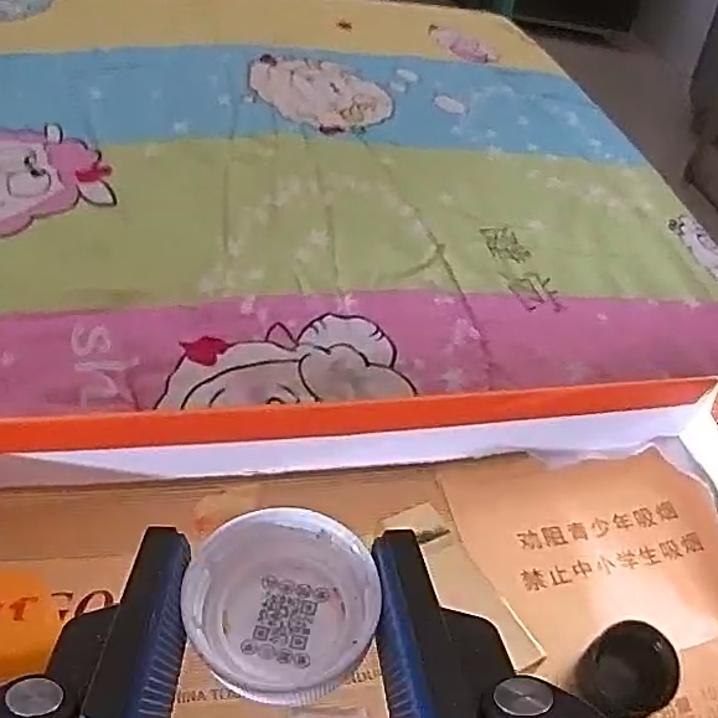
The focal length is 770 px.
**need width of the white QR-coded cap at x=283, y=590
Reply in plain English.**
Somewhere near 1.2 inches.

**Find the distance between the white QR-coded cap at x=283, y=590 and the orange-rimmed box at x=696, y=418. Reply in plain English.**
8.5 inches

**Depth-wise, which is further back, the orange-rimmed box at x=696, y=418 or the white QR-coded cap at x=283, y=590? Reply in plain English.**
Probably the orange-rimmed box.

